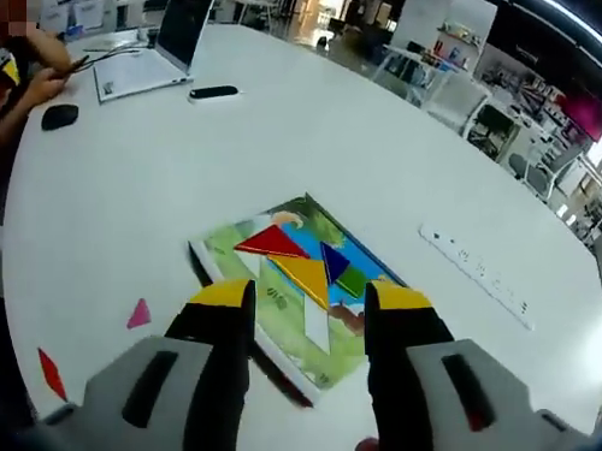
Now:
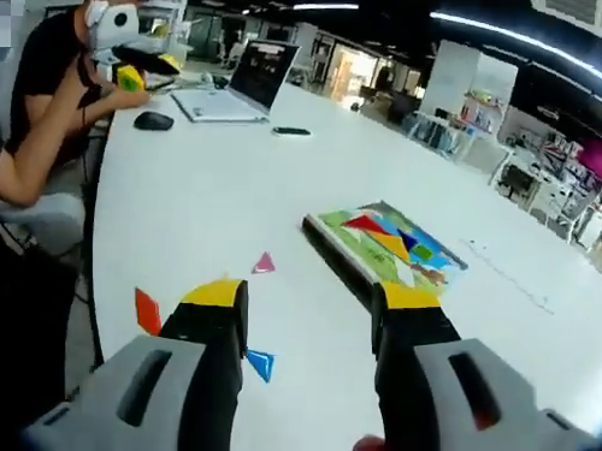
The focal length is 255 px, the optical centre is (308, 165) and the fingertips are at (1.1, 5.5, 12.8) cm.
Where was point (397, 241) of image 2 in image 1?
[316, 266]
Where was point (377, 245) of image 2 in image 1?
[283, 280]
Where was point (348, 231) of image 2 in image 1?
[243, 259]
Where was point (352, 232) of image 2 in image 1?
[248, 260]
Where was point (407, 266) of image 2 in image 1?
[323, 311]
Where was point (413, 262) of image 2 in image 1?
[334, 303]
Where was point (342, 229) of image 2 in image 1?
[235, 255]
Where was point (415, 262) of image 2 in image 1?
[338, 303]
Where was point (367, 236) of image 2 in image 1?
[270, 264]
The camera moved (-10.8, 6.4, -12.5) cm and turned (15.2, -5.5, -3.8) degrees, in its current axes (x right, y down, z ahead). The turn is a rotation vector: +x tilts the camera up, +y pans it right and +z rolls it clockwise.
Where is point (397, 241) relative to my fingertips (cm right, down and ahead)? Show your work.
Same point in image 1: (316, 266)
Lens distortion: small
Without the rotation = (316, 266) rotated by (-15.2, 5.5, 3.8) degrees = (334, 358)
Shift in y = 358 - 241 = 117 px
Pixels from centre = 358 - 165 = 193 px
Depth = (focal length × move down - pixels from centre × move ahead) / shift = (255 × 6.4 - 193 × (-12.5)) / 117 = (1632 - (-2412.5)) / 117 = 4044.5 / 117 = 34.6 cm
Right of the camera ≈ 13.0 cm
Down from the camera ≈ 11.1 cm
Offset = (right, down, depth) - fingertips = (13.0, 11.1, 34.6) - (1.1, 5.5, 12.8) = (11.9, 5.6, 21.8) cm
Between the fingers? no
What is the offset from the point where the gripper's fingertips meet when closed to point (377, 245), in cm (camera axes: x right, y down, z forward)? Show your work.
Same point in image 1: (283, 280)
Lens distortion: small
Without the rotation = (283, 280) rotated by (-15.2, 5.5, 3.8) degrees = (294, 372)
Shift in y = 372 - 245 = 127 px
Pixels from centre = 372 - 165 = 207 px
Depth = (focal length × move down - pixels from centre × move ahead) / shift = (255 × 6.4 - 207 × (-12.5)) / 127 = (1632 - (-2587.5)) / 127 = 4219.5 / 127 = 33.2 cm
Right of the camera ≈ 9.5 cm
Down from the camera ≈ 11.2 cm
Offset = (right, down, depth) - fingertips = (9.5, 11.2, 33.2) - (1.1, 5.5, 12.8) = (8.4, 5.7, 20.4) cm
Between the fingers? no
